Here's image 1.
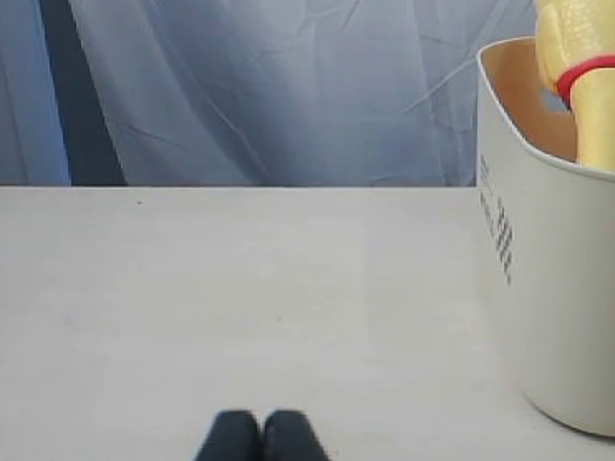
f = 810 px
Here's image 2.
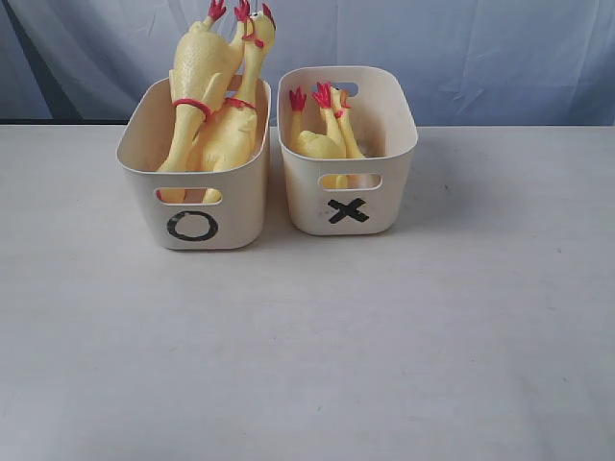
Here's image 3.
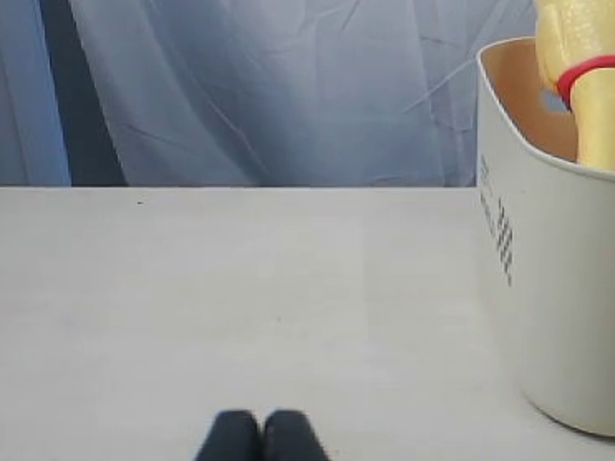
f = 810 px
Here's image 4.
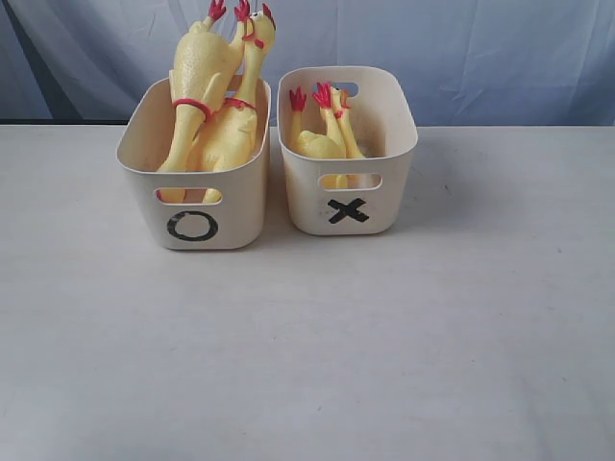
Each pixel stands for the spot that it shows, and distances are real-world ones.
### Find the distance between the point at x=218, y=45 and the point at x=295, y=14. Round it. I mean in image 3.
Around 10 cm, point to point.

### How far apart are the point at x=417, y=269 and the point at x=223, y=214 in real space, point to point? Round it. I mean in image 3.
Straight line: 17 cm.

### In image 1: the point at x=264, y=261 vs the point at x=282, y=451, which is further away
Looks like the point at x=264, y=261.

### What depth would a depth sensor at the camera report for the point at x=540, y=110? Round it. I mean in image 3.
Around 57 cm.

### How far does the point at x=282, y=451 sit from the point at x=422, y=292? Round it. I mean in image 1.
Around 46 cm.

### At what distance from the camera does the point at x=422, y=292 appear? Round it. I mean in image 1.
About 55 cm from the camera.

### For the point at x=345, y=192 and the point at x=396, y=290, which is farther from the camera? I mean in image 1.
Looks like the point at x=345, y=192.

